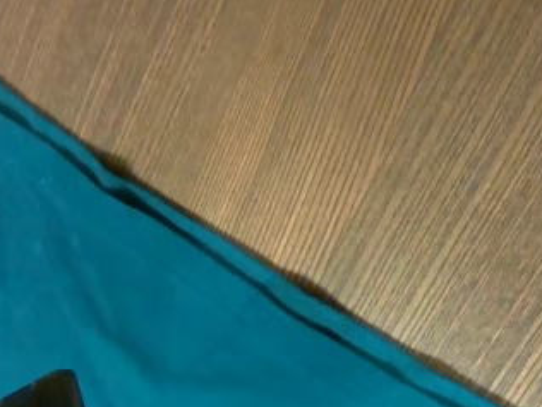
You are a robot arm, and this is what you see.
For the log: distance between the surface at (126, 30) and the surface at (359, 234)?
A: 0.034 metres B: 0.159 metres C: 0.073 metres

B: 0.159 metres

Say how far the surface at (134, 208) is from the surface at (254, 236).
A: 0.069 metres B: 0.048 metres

A: 0.069 metres

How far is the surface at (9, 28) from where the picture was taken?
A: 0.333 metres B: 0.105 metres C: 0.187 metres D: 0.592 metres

A: 0.333 metres

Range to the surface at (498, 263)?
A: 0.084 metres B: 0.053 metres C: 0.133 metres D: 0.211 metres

D: 0.211 metres

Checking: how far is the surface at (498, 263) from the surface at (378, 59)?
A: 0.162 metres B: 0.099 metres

B: 0.099 metres

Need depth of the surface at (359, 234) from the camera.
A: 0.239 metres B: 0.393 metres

A: 0.239 metres

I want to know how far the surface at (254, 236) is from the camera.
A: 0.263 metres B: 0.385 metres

A: 0.263 metres

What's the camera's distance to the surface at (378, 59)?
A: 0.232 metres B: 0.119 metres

A: 0.232 metres

